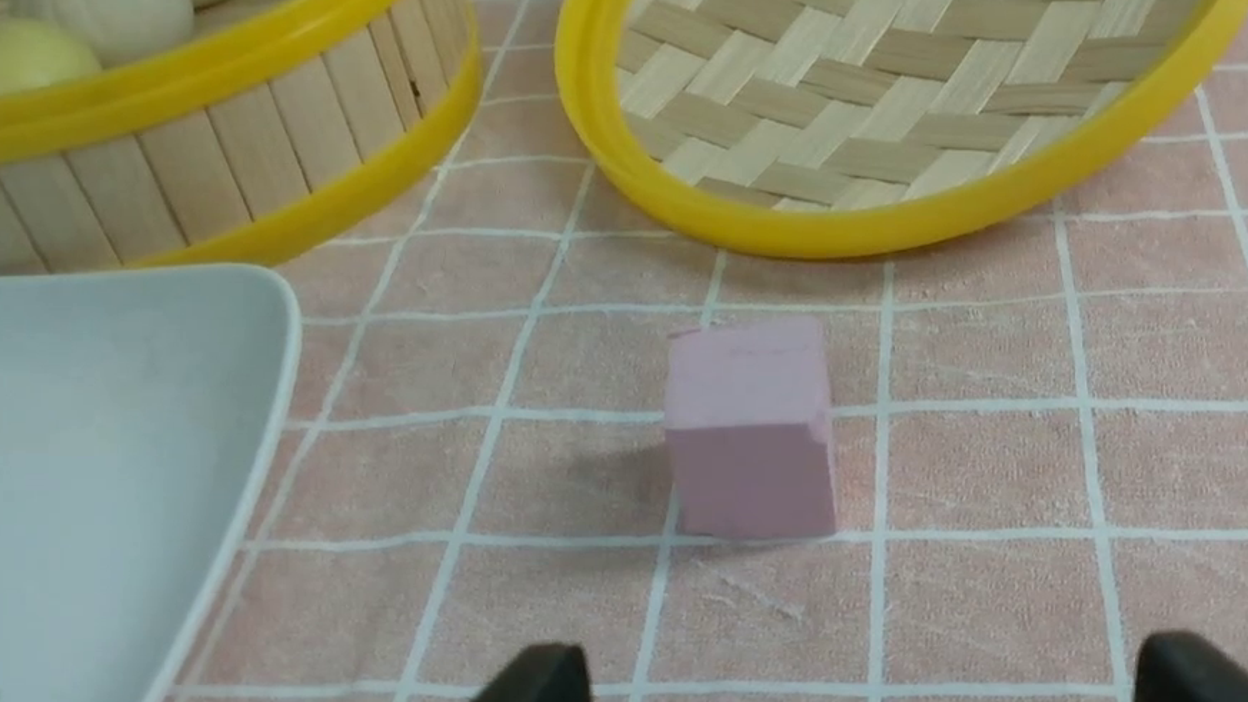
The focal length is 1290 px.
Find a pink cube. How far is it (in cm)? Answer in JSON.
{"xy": [745, 371], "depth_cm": 27.5}
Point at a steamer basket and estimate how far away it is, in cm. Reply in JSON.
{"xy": [878, 42], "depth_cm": 41.5}
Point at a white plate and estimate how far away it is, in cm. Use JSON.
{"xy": [77, 395], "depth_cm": 33.9}
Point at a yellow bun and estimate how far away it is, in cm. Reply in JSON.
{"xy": [9, 56], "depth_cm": 36.3}
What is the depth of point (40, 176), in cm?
34.5
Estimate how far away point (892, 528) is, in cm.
28.6
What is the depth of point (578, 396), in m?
0.33
